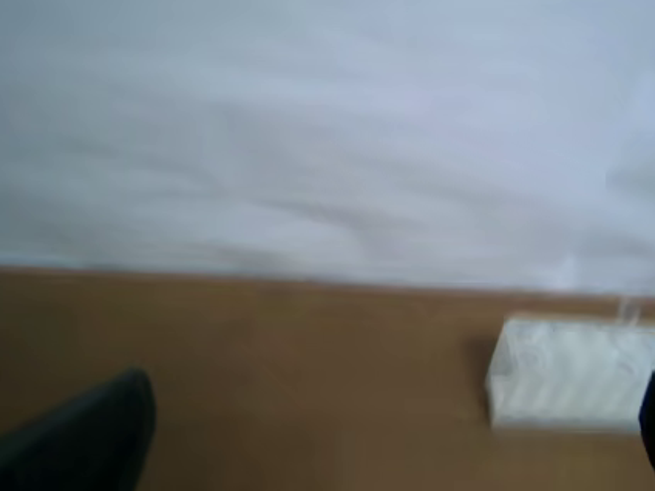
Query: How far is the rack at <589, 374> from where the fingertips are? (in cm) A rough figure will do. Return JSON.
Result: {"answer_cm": 38}
